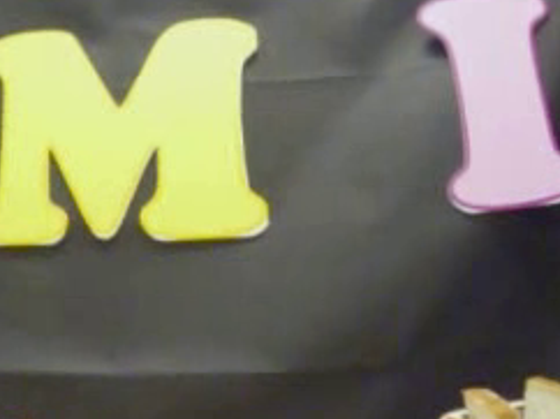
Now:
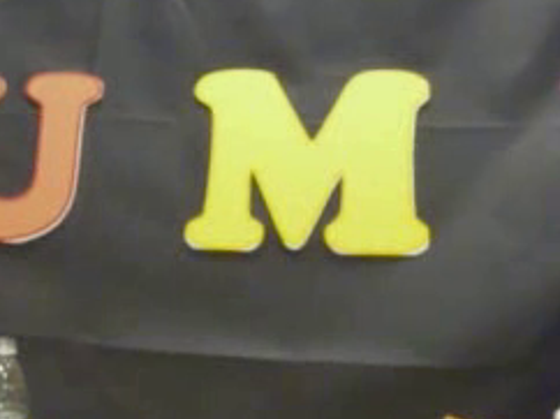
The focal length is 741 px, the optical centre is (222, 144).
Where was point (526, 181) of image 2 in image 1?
[381, 137]
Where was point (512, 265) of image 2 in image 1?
[372, 239]
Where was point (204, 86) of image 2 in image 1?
out of view
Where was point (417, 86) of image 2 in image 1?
[243, 35]
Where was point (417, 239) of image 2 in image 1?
[254, 216]
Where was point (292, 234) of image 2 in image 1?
[102, 220]
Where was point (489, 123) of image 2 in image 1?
[331, 73]
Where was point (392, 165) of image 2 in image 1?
[216, 129]
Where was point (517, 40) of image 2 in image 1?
out of view
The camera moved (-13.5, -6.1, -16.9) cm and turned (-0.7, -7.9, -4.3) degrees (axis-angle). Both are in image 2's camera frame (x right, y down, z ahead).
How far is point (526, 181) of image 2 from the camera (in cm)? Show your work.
In image 1: (381, 137)
Lens distortion: too large to triangulate
Estimated depth ≈ 102.2 cm
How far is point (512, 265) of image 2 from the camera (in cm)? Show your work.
In image 1: (372, 239)
Lens distortion: too large to triangulate
Estimated depth ≈ 99.6 cm
